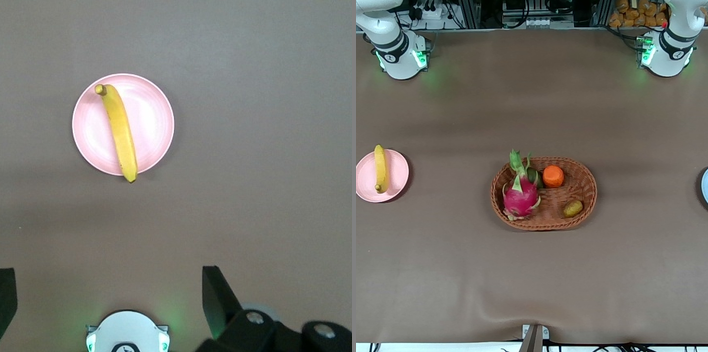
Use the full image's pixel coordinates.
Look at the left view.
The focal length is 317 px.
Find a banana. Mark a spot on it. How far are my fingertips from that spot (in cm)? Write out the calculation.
Where the fingertips would meet: pixel (109, 272), depth ≈ 16.4 cm
Banana: pixel (118, 131), depth ≈ 58.8 cm
Forward = object depth − fingertip depth = 58.8 − 16.4 = 42.4 cm
Right of the fingertips ≈ -1.0 cm
Down from the fingertips ≈ -10.7 cm
Distance = √(forward² + right² + down²) = √(42.4² + (-1.0)² + (-10.7)²) = 43.7 cm
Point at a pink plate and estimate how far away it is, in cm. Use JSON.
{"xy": [152, 123], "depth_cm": 62.0}
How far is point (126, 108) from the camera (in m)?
0.62
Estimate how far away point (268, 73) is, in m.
0.60
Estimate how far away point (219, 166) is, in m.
0.64
